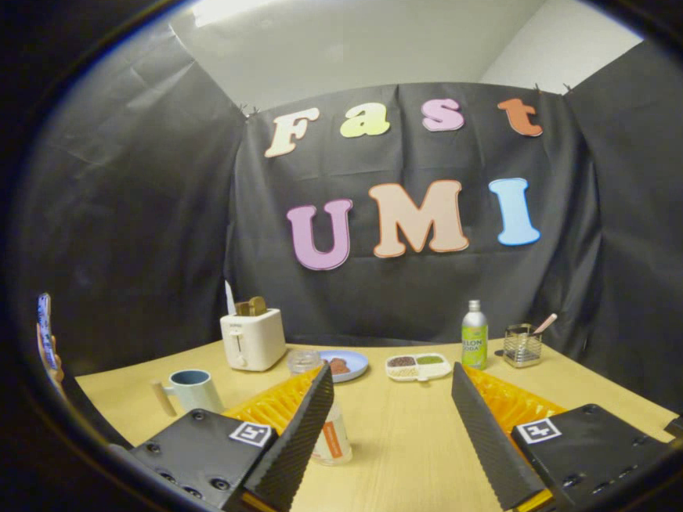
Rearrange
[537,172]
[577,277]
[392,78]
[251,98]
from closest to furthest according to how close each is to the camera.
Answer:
[577,277] → [537,172] → [392,78] → [251,98]

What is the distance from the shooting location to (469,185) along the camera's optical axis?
34.04 inches

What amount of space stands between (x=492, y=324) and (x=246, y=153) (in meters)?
1.516

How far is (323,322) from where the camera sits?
3.361ft

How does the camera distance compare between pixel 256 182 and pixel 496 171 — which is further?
pixel 256 182

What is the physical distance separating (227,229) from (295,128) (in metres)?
0.699

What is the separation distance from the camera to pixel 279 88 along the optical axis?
1253 millimetres

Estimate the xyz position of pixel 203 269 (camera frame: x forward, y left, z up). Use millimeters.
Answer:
(1064, 646, -62)

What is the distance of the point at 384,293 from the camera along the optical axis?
92.9 centimetres

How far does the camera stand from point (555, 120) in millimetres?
702

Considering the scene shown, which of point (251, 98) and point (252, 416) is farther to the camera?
point (251, 98)

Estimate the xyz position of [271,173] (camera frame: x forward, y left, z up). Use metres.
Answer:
(1.212, 0.372, 0.471)

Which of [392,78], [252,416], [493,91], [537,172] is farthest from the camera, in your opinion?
[392,78]

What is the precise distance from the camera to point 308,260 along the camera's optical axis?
1.065 metres

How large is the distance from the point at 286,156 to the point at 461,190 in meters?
0.862

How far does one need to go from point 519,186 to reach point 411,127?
567mm

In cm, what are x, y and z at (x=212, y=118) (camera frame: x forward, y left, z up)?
(108.9, 77.4, 85.5)

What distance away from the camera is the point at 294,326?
106.2cm

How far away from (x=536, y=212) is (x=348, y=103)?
43.45 inches

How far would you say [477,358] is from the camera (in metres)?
0.466

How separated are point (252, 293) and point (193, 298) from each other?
0.951 feet

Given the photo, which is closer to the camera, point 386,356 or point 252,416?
point 252,416

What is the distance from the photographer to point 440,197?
0.891 m
